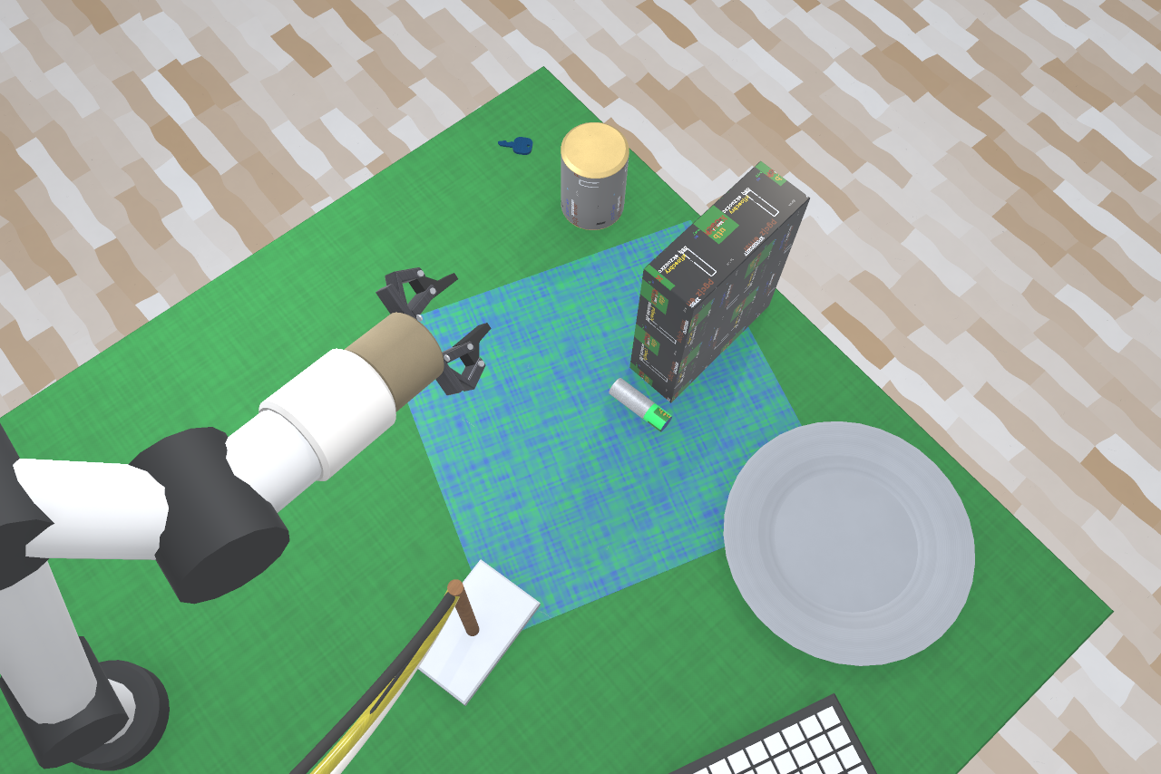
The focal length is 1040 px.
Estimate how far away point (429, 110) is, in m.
2.308
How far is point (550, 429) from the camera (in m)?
1.100
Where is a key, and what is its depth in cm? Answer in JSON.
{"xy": [519, 145], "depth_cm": 124.5}
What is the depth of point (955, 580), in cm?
102.7
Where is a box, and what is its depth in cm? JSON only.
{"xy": [715, 280], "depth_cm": 93.2}
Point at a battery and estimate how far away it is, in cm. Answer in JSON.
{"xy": [640, 404], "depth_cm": 109.1}
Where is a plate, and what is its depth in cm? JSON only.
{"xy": [849, 543], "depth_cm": 105.0}
